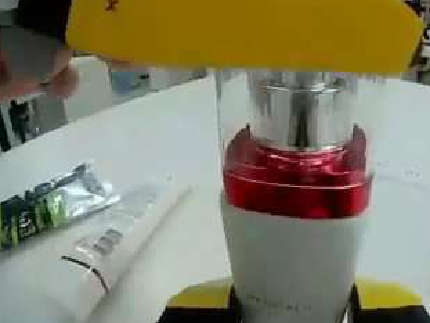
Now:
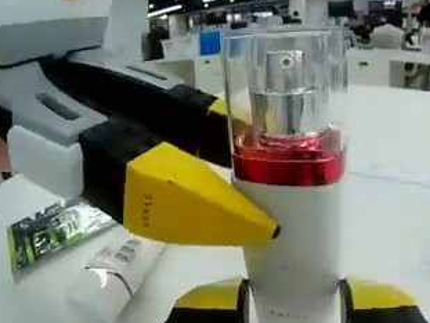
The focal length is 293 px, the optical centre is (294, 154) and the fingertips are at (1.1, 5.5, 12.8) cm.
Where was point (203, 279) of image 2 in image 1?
[194, 279]
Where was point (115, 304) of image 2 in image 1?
[90, 299]
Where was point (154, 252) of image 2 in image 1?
[135, 245]
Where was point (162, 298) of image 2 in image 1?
[140, 296]
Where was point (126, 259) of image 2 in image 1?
[103, 252]
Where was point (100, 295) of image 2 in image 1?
[74, 291]
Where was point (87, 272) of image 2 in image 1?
[64, 263]
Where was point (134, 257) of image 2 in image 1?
[113, 249]
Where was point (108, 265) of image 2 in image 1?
[85, 257]
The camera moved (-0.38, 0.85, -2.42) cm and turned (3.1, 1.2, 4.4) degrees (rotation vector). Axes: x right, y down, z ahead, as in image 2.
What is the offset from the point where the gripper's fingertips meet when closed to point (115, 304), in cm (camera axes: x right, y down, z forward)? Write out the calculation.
In image 1: (90, 299)
Lens distortion: too large to triangulate
Depth ≈ 14.8 cm
Right of the camera ≈ -11.8 cm
Down from the camera ≈ 9.8 cm
Offset = (right, down, depth) - fingertips = (-11.8, 9.8, 14.8) - (1.1, 5.5, 12.8) = (-12.9, 4.3, 2.0) cm
Between the fingers? no
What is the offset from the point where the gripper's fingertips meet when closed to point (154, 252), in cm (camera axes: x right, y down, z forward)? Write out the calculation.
In image 1: (135, 245)
Lens distortion: too large to triangulate
Depth ≈ 20.7 cm
Right of the camera ≈ -11.3 cm
Down from the camera ≈ 7.9 cm
Offset = (right, down, depth) - fingertips = (-11.3, 7.9, 20.7) - (1.1, 5.5, 12.8) = (-12.4, 2.4, 7.9) cm
Between the fingers? no
